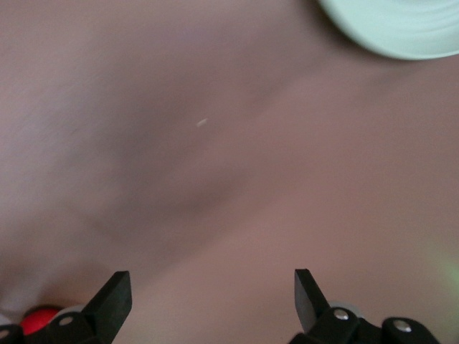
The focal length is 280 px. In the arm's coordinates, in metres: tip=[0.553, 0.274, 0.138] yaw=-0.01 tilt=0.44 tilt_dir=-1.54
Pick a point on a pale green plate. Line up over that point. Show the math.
Pale green plate: pixel (399, 29)
Where the gripper would land: (216, 158)
Offset right in the picture ≈ 0.148 m
Offset up in the picture ≈ 0.118 m
Picture right, in the arm's axes = (cos(yaw), sin(yaw)) = (cos(-0.01), sin(-0.01)) = (1.000, -0.010)
Picture up, in the arm's axes = (-sin(yaw), cos(yaw)) = (0.010, 1.000)
Move = offset right × picture right + offset up × picture up = 0.148 × (1.000, -0.010) + 0.118 × (0.010, 1.000) = (0.149, 0.117) m
Target = tip + move = (0.553, 0.274) + (0.149, 0.117) = (0.702, 0.391) m
Length of the move = √(0.149² + 0.117²) = 0.189 m
Already lined up (within 0.02 m)? 0.189 ≥ 0.02, so no
